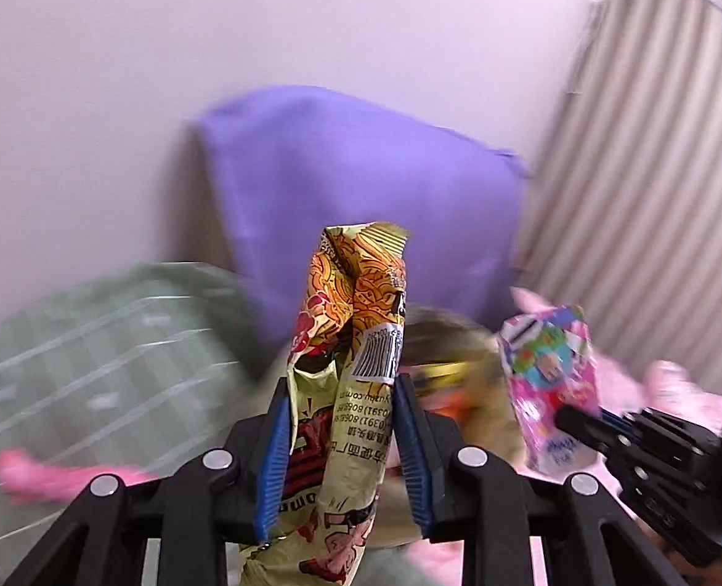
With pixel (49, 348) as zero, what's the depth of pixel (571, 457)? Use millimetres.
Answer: Approx. -61 mm
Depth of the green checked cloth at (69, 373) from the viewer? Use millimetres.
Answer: Approx. 259 mm
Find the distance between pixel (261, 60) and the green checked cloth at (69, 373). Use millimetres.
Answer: Approx. 353 mm
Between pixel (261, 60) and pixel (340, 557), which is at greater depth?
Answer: Pixel (261, 60)
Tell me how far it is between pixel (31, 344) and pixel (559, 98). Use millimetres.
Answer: Approx. 2053 mm
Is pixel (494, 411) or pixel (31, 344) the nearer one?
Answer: Pixel (31, 344)
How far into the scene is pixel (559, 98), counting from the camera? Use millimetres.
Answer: Approx. 1505 mm
